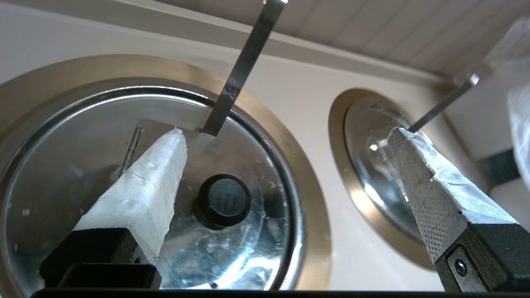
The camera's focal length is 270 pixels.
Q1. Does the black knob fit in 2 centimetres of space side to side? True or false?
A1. false

